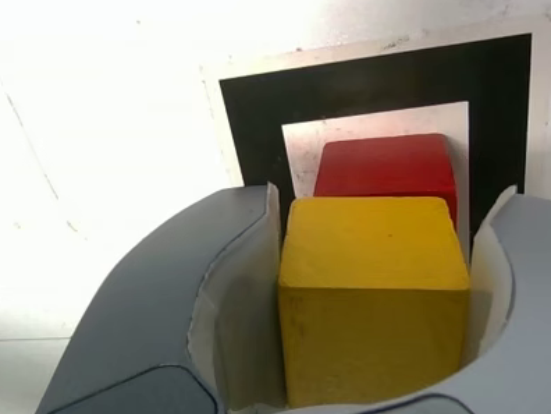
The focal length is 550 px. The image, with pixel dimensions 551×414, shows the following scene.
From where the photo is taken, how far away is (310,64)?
0.577ft

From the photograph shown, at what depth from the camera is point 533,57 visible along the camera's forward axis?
0.540 ft

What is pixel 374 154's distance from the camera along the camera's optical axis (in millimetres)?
173

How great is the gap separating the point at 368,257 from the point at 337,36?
0.279ft

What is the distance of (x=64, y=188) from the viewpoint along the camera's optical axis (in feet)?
0.703

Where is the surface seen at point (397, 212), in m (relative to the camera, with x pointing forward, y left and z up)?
(0.127, -0.028, -0.001)

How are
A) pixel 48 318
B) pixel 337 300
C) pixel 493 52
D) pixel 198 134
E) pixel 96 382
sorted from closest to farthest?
pixel 96 382, pixel 337 300, pixel 493 52, pixel 198 134, pixel 48 318

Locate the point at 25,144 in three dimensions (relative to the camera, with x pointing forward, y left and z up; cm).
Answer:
(20.7, 9.4, 2.4)

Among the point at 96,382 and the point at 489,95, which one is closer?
the point at 96,382

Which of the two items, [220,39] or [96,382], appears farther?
[220,39]

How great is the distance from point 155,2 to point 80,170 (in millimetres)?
72

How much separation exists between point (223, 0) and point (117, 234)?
0.102 meters

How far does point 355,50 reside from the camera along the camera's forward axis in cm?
17.2

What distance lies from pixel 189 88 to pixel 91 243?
0.083 metres

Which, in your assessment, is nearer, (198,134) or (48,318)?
(198,134)

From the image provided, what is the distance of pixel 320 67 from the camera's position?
176 mm

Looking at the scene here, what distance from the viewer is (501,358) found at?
0.064 metres

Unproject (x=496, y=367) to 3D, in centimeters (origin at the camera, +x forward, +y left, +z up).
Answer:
(6.3, -2.6, -1.9)

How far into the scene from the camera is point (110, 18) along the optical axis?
0.179m

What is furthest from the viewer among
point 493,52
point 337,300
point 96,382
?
point 493,52

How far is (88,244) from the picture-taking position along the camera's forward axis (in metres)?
0.226

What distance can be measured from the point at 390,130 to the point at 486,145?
1.25 inches
